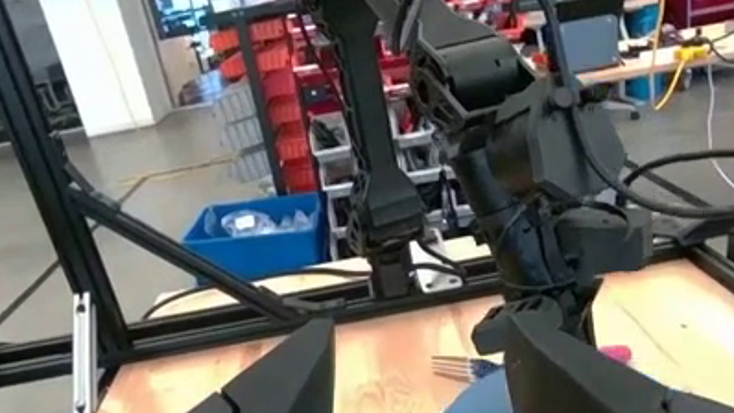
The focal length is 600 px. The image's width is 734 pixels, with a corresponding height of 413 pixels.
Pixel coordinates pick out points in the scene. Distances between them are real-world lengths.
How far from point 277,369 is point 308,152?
2.809m

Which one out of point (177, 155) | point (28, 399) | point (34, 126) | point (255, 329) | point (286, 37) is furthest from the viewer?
point (177, 155)

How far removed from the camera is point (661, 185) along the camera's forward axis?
3.107m

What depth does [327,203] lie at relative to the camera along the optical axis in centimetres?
263.1

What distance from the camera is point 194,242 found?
7.839 ft

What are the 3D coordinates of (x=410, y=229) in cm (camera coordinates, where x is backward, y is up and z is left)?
(-71.4, -2.8, -5.1)

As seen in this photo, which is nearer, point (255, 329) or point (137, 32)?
point (255, 329)

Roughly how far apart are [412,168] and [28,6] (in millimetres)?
4626

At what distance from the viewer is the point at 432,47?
1.444 ft

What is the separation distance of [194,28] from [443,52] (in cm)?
551.9

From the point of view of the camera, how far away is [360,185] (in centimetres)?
69.6

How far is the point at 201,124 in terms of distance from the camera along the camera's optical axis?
18.731ft

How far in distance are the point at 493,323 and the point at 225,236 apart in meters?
2.259

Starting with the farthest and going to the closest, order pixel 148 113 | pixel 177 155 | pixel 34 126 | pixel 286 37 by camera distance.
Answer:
pixel 148 113 > pixel 177 155 > pixel 286 37 > pixel 34 126

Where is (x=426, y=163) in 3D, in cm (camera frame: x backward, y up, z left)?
(-240.6, 17.1, -23.9)

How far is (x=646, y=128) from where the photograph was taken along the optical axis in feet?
12.955

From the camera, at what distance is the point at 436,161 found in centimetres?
238.8

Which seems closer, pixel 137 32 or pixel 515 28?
pixel 515 28

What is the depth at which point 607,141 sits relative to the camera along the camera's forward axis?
378mm

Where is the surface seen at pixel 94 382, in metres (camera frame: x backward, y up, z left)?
(-0.677, -0.205, 0.317)

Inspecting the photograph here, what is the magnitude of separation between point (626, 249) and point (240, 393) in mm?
390

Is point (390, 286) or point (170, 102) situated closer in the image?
point (390, 286)

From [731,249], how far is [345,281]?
0.484 meters
